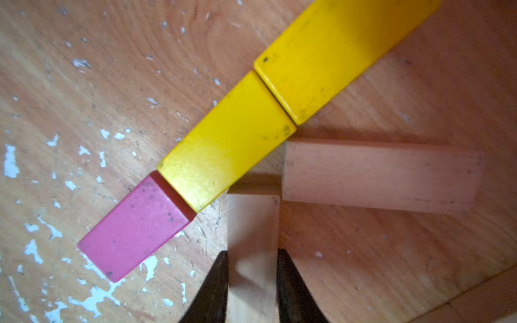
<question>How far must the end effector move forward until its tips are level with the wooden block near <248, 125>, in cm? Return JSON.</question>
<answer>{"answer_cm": 0.8}</answer>
